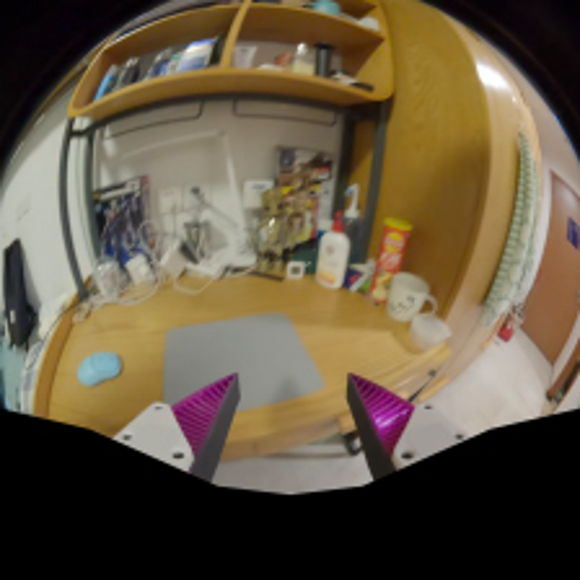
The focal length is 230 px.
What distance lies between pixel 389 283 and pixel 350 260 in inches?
5.69

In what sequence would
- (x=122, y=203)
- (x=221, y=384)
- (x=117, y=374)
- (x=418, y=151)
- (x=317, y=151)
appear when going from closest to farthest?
1. (x=221, y=384)
2. (x=117, y=374)
3. (x=418, y=151)
4. (x=122, y=203)
5. (x=317, y=151)

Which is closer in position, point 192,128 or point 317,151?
point 192,128

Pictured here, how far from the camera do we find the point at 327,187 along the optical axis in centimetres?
61.1

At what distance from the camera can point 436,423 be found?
2.91 inches

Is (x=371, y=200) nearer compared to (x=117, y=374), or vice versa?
(x=117, y=374)

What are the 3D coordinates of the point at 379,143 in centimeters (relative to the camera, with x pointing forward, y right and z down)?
(44.1, 21.9, -35.9)

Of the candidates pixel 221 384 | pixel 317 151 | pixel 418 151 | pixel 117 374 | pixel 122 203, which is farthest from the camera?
pixel 317 151

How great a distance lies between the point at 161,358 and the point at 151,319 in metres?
0.104

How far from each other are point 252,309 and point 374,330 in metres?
0.231

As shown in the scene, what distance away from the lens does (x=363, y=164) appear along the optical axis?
1.752ft

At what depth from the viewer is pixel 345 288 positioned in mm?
514

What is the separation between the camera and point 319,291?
1.628ft

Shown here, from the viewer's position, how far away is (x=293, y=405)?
259 millimetres

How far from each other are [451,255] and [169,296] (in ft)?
1.845

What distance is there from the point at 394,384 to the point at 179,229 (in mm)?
605

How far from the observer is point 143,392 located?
23.5cm

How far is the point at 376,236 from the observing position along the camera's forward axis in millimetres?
543

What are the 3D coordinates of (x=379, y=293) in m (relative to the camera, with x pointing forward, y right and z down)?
(0.466, 0.193, 0.010)

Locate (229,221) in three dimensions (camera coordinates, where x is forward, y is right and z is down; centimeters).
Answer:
(56.6, -16.2, -18.0)

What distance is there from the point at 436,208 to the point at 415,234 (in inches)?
3.20

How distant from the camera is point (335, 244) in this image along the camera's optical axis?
0.462m

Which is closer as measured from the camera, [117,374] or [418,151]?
[117,374]
